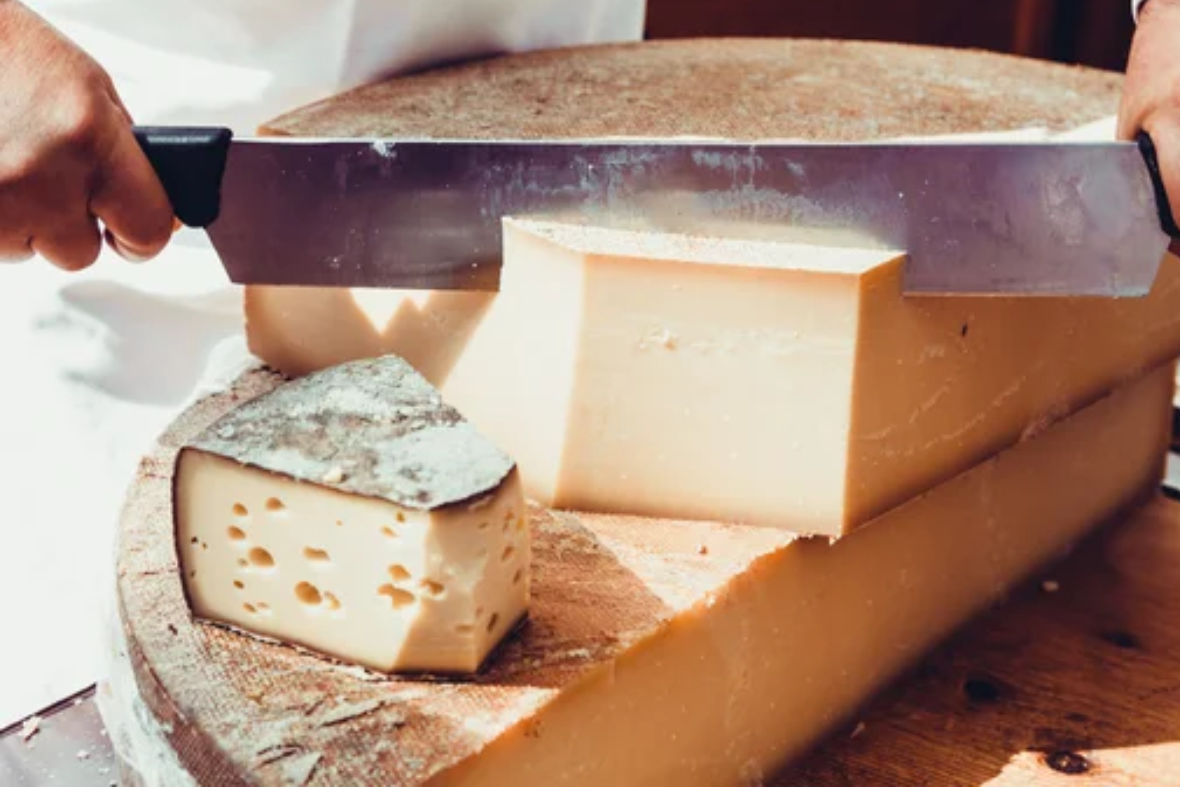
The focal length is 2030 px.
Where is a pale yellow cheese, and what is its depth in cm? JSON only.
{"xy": [744, 367], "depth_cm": 74.9}
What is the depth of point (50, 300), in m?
0.894
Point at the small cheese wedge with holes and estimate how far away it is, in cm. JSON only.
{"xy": [354, 521], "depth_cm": 66.5}
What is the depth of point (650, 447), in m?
0.761
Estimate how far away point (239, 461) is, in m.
0.672
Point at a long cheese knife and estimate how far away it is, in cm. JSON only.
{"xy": [669, 190], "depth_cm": 74.8}
